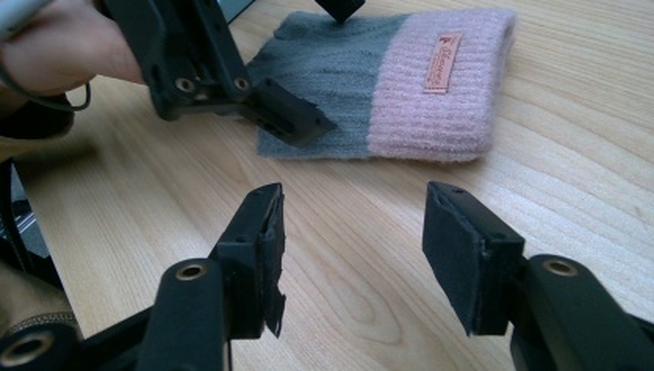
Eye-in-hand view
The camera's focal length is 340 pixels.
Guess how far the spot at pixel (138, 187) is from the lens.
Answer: 223 millimetres
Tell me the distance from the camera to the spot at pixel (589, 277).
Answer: 63 millimetres
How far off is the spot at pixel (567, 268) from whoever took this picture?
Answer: 66 millimetres
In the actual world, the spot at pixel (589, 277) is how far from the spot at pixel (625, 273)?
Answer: 95 millimetres
